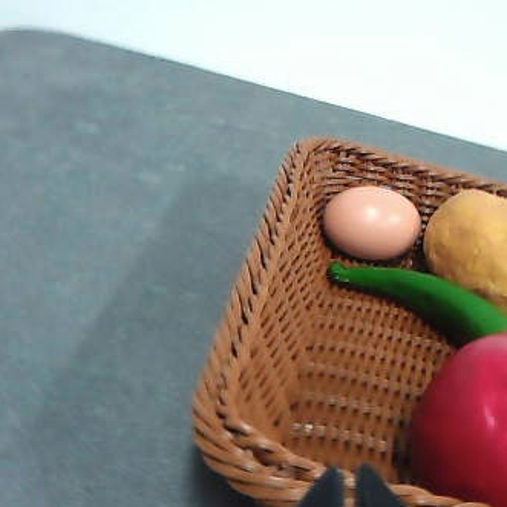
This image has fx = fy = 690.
If someone blew on the green pepper at 438,300 from the side facing away from the middle of the photo, which way would it drift in the image, right or left?

left

Which side of the orange round fruit at 500,251, right or left in the camera view, faces away from the pale pink-orange fruit at 369,222?

right

The green pepper at 438,300 would end up on which side, left or right, if the picture were turned through 180°?

left

If this image had been mistakenly mirrored left-to-right, on which side of the orange round fruit at 500,251 would the pale pink-orange fruit at 369,222 appear, left or right?

right

Treating the picture as a map oriented with south at the top, which is further south: the green pepper at 438,300 or the pale pink-orange fruit at 369,222?

the pale pink-orange fruit

